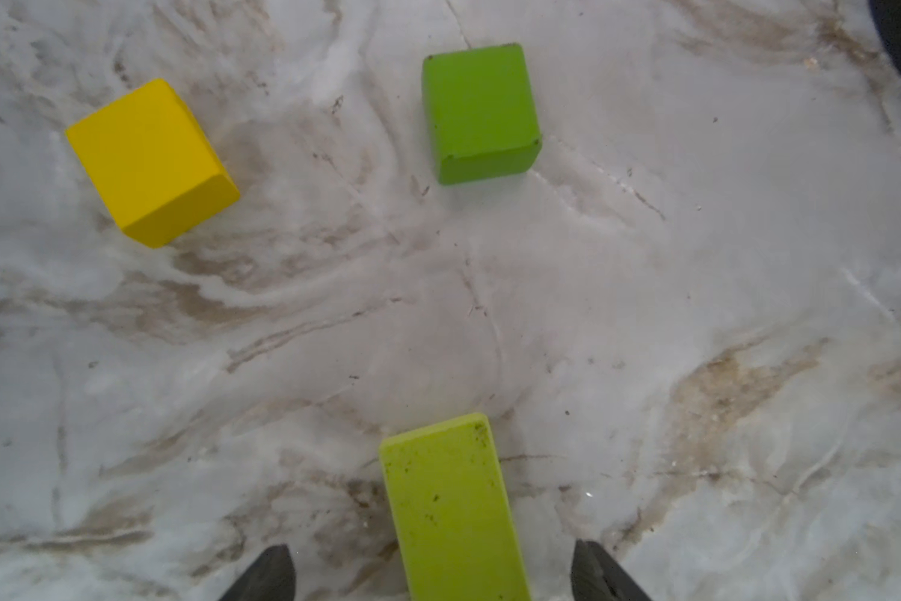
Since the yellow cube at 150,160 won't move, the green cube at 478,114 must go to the left in the image to meet it.
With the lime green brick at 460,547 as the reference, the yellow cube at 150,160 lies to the left in the picture.
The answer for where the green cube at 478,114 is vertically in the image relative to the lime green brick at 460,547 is up.
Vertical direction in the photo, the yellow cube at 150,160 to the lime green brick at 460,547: down.
